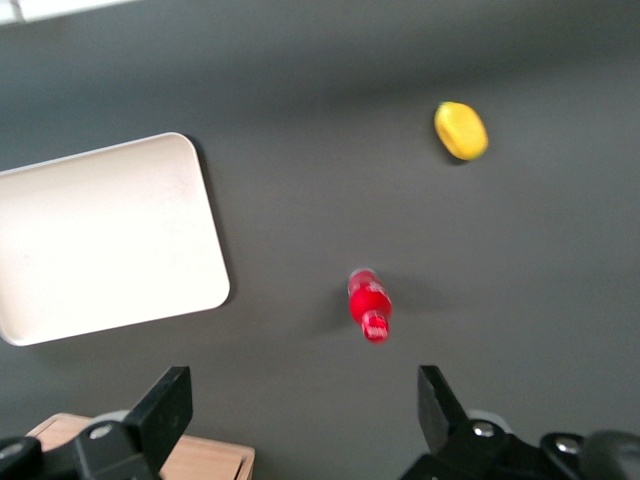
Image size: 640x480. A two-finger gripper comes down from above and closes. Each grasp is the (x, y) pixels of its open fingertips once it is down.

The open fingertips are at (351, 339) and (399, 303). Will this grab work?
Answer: Yes

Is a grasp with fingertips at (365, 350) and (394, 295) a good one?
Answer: Yes

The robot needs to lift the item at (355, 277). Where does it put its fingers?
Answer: [[342, 306], [406, 327]]

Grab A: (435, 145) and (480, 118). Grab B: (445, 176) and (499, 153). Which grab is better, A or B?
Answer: A

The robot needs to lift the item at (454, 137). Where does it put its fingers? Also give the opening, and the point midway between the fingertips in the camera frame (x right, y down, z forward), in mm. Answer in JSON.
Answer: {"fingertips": [[431, 148], [484, 113]], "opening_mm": 88, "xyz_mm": [189, -155, 544]}

